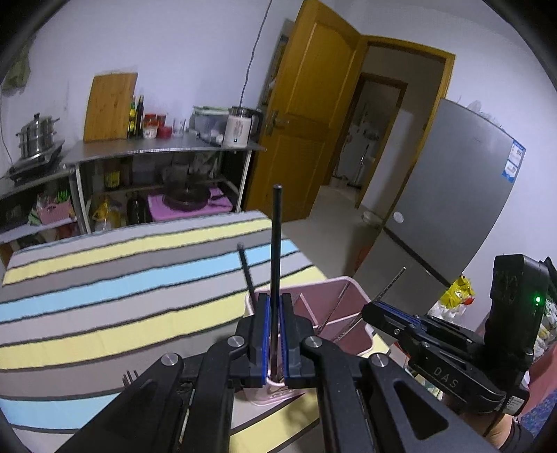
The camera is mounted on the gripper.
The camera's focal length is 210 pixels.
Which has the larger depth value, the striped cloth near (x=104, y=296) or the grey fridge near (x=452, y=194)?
grey fridge

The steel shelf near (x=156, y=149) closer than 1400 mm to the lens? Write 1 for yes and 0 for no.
1

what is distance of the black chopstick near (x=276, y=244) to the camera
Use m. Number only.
0.101

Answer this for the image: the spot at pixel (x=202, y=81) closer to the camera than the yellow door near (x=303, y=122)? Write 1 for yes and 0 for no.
1

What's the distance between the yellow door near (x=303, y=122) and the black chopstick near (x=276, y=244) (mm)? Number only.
1591

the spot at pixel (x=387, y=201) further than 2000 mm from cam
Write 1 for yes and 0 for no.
1

